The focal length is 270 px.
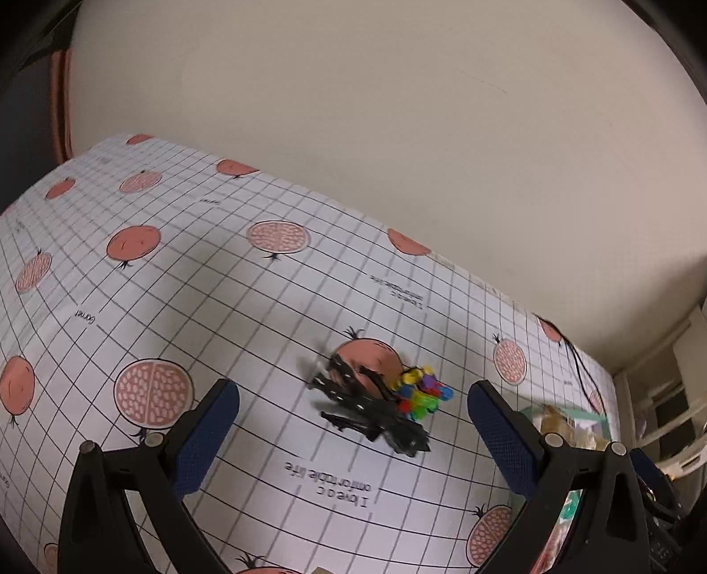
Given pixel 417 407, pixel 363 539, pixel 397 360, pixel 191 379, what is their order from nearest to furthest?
1. pixel 363 539
2. pixel 191 379
3. pixel 417 407
4. pixel 397 360

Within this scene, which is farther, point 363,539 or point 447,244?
point 447,244

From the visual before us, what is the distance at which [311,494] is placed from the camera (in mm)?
150

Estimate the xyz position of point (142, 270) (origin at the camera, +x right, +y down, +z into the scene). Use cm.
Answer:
(-21.3, -2.0, 21.6)

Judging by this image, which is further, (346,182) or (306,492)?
(346,182)

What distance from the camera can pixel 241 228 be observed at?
0.968ft

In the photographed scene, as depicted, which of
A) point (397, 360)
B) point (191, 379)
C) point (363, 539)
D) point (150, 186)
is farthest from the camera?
point (150, 186)

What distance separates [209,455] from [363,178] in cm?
38.3

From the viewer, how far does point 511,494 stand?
179mm

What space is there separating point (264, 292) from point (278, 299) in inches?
0.64

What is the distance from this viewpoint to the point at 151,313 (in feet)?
0.638

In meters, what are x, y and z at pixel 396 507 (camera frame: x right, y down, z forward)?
(0.034, 0.168, 0.157)

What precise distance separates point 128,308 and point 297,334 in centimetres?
16.6

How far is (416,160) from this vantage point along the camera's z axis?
0.347 metres

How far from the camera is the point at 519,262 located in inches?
15.07

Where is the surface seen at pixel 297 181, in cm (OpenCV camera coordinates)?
(-8.7, -16.7, 40.2)

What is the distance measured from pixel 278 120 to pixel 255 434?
0.415 m

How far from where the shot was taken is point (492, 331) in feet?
1.045

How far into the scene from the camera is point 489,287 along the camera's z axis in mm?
374

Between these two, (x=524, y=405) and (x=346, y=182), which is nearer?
(x=524, y=405)

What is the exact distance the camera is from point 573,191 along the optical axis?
0.284m

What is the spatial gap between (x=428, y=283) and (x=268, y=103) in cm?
36.5

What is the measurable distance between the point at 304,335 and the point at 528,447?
0.201 m
